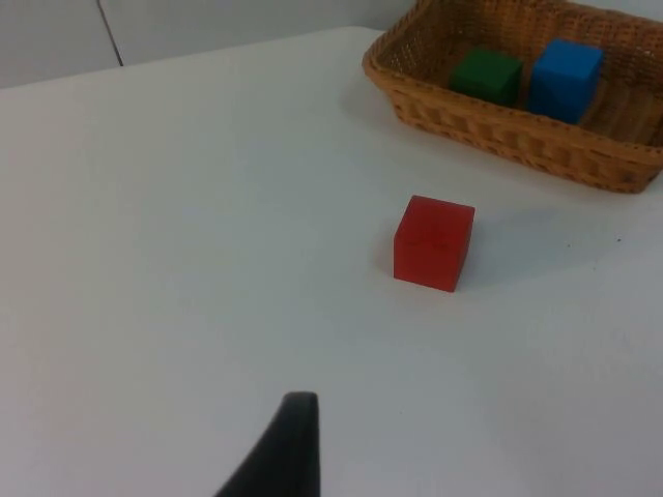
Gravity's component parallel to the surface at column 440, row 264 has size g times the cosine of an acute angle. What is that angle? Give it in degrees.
1
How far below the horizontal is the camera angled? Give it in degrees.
48
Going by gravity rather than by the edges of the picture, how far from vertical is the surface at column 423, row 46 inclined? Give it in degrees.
18
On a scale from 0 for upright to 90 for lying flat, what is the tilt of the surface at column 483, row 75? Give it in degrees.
88
